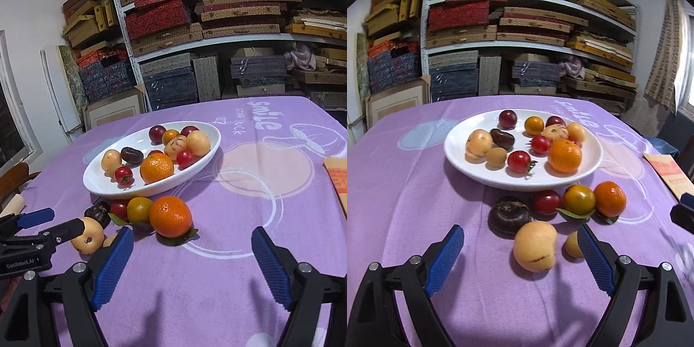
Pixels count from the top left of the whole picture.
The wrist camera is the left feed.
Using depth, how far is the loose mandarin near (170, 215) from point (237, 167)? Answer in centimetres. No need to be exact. 15 centimetres
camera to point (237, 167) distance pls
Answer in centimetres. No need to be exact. 28 centimetres
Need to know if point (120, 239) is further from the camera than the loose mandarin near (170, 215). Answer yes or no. No
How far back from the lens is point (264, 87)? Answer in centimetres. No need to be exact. 110 centimetres
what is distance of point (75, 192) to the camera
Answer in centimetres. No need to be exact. 37 centimetres
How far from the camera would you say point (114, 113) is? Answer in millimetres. 1448 millimetres
